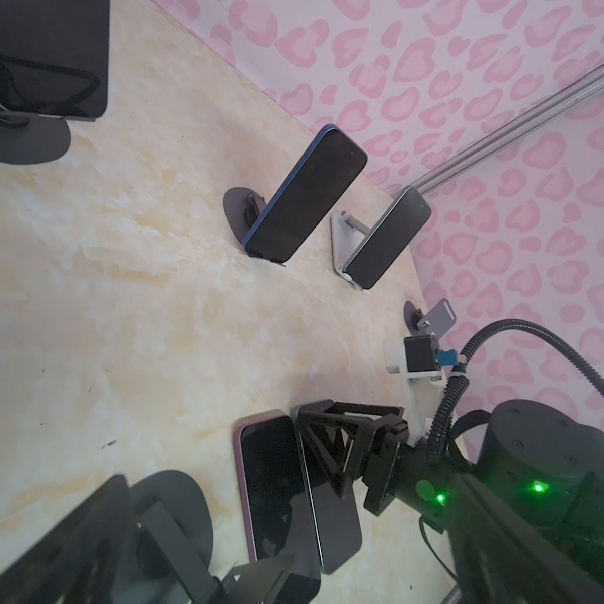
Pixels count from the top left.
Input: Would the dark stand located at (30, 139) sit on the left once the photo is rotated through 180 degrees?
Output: no
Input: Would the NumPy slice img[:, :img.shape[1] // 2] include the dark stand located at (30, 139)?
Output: yes
